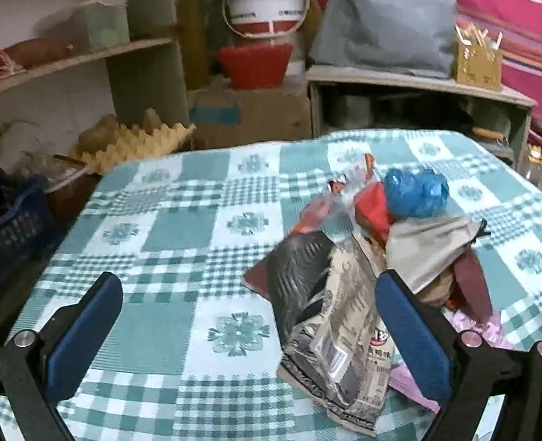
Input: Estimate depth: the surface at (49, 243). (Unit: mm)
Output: 433 mm.
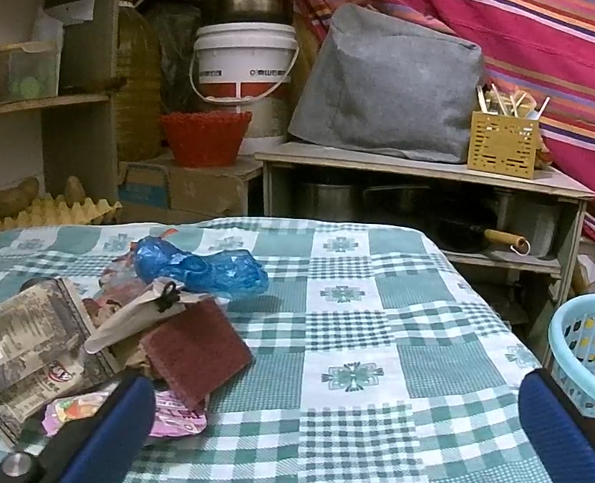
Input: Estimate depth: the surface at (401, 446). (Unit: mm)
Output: 260 mm.
